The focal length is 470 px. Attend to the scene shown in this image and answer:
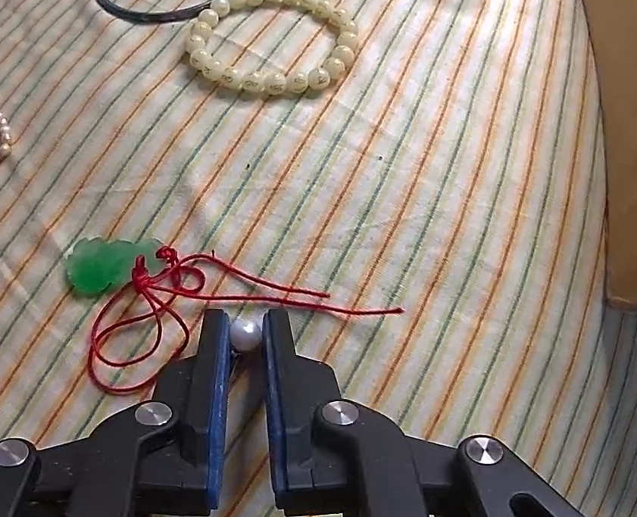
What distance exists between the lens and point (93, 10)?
6.14 inches

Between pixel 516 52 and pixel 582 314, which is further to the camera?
pixel 516 52

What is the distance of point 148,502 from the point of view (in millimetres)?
68

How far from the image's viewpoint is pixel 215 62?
14.9 cm

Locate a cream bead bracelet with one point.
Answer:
(270, 42)

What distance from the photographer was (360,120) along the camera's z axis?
151mm

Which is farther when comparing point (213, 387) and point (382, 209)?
point (382, 209)

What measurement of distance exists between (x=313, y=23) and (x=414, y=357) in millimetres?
126

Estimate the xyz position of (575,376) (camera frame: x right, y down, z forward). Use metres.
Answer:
(0.085, 0.040, 0.134)

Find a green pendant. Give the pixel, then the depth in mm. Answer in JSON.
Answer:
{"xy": [107, 266], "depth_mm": 126}

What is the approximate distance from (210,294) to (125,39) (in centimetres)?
10.5

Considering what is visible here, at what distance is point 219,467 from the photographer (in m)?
0.076

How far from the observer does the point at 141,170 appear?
13.8cm

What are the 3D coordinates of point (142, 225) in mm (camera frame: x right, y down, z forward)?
(-53, -9, 133)

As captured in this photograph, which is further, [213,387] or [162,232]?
[162,232]

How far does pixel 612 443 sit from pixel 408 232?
0.347 ft

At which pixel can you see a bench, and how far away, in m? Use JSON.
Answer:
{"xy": [444, 169], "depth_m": 0.149}

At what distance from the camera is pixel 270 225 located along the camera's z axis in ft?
0.450

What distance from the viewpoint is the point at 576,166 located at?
15.7 centimetres

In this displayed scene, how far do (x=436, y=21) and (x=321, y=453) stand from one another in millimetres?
167
